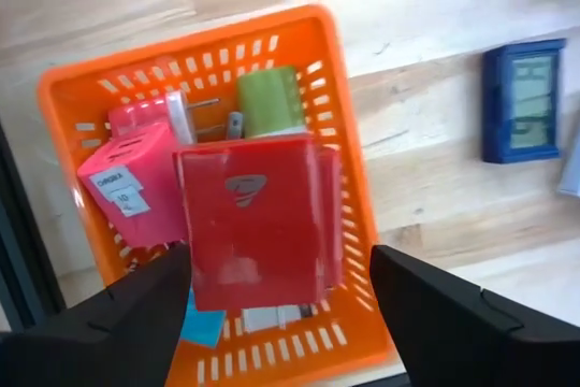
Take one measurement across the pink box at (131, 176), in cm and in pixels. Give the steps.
True size ~ 4.6 cm
Endpoints: (123, 135), (146, 246)
Size in the image = sqrt((146 - 123)**2 + (246 - 135)**2) = 113 px
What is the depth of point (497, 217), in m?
0.202
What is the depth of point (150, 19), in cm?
16.9
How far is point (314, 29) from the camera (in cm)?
12.8
